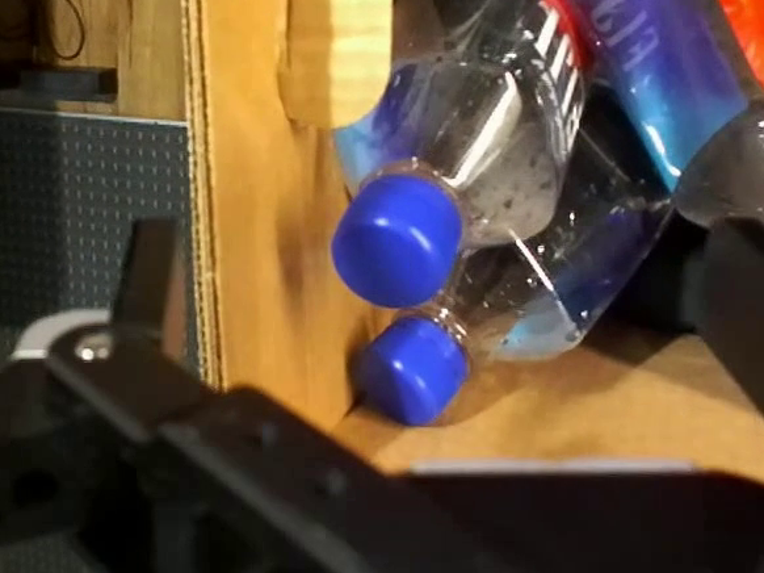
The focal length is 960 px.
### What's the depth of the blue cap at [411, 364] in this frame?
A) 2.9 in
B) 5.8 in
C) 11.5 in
C) 11.5 in

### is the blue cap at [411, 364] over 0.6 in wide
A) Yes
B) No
A) Yes

